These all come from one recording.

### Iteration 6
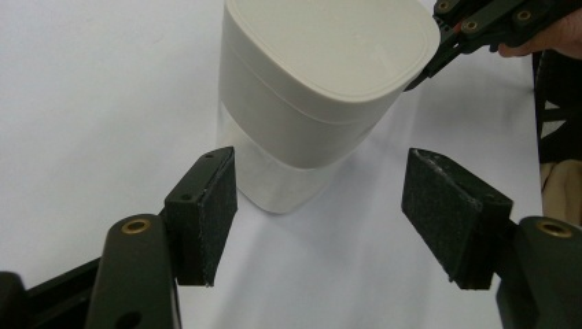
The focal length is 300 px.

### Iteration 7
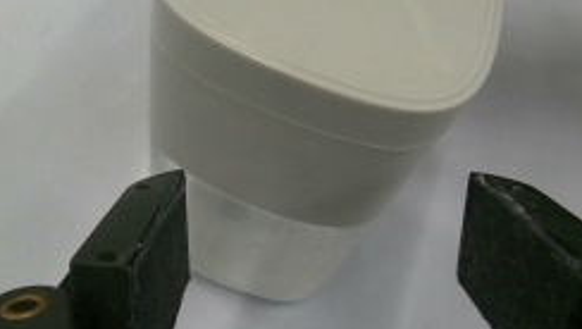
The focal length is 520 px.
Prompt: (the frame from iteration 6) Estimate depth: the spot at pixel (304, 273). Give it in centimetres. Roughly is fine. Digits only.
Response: 18


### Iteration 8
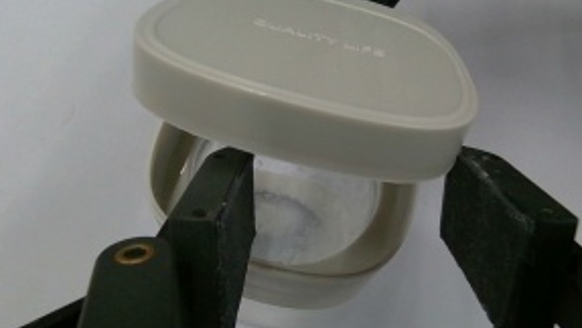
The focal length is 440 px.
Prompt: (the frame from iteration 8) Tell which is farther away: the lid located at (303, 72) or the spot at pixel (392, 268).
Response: spot at pixel (392, 268)

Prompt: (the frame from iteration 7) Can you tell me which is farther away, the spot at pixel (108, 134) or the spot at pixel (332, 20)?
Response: spot at pixel (108, 134)


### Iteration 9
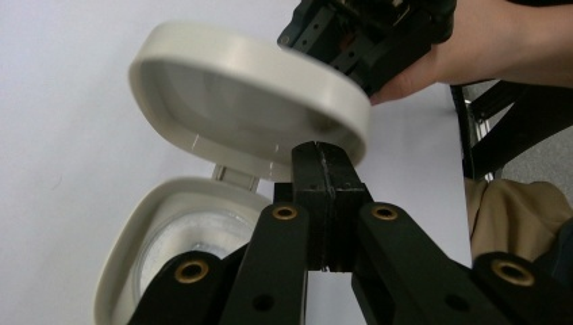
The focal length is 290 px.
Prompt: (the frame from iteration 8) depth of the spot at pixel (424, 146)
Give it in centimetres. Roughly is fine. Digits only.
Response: 9

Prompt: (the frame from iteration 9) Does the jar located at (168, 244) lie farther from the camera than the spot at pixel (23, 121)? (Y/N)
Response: N

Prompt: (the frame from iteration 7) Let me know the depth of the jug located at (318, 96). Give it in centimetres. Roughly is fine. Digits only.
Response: 10

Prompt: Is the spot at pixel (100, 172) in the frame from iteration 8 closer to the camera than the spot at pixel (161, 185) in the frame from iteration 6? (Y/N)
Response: N

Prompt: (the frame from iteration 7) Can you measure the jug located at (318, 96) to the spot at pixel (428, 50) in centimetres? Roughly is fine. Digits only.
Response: 3

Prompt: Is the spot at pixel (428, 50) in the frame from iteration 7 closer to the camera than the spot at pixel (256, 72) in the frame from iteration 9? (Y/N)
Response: N

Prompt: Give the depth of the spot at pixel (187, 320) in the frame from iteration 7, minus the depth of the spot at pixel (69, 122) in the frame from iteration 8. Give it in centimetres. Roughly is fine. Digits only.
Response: -6

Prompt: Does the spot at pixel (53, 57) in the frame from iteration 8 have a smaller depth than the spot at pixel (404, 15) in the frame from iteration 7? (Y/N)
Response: N

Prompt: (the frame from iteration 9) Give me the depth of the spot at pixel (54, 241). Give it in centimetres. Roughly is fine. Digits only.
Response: 20

